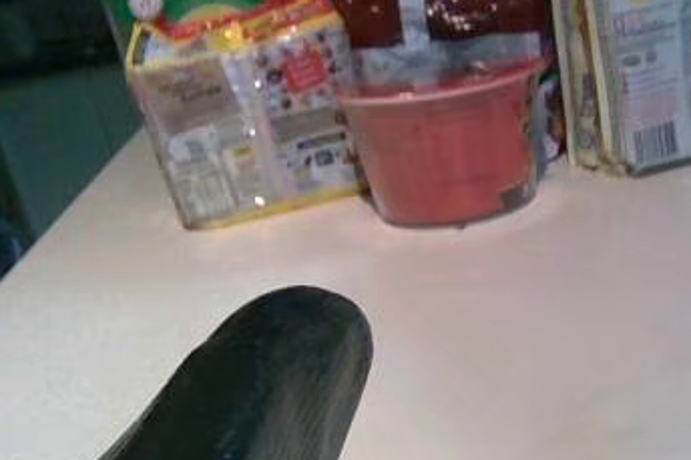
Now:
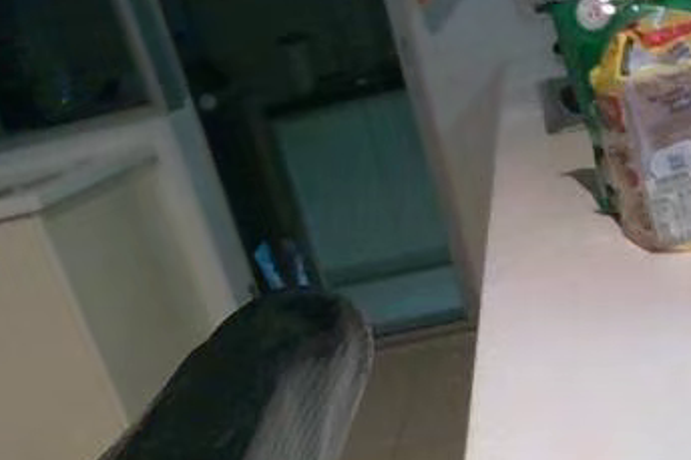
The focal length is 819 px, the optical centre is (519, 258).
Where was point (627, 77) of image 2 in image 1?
[139, 66]
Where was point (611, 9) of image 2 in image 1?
[160, 0]
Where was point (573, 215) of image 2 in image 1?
[155, 193]
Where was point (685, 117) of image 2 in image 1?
[197, 106]
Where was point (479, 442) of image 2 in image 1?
out of view
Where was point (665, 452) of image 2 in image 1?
[49, 397]
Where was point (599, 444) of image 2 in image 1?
[2, 394]
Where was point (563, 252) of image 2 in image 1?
[115, 228]
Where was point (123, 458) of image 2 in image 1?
on the gripper
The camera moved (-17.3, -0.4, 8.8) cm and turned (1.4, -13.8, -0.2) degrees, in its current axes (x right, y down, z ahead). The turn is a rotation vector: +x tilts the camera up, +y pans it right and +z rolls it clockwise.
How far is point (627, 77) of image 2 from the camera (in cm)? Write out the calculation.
Same point in image 1: (139, 66)
Lens distortion: small
Without the rotation = (139, 66) rotated by (-1.4, 13.8, 0.2) degrees = (360, 100)
Disparity in x = 360 - 627 = -267 px
Pixels from centre = 360 - 519 = -159 px
Depth = (focal length · move right - pixels from centre · move ahead) / disparity = (819 · (-17.3) - (-159) · 8.8) / (-267) = (-14168.7 - (-1399.2)) / (-267) = -12769.5 / (-267) = 47.8 cm
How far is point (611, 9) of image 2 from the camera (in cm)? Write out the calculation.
Same point in image 1: (160, 0)
Lens distortion: small
Without the rotation = (160, 0) rotated by (-1.4, 13.8, 0.2) degrees = (379, 38)
Disparity in x = 379 - 611 = -232 px
Pixels from centre = 379 - 519 = -140 px
Depth = (focal length · move right - pixels from centre · move ahead) / disparity = (819 · (-17.3) - (-140) · 8.8) / (-232) = (-14168.7 - (-1232)) / (-232) = -12936.7 / (-232) = 55.8 cm
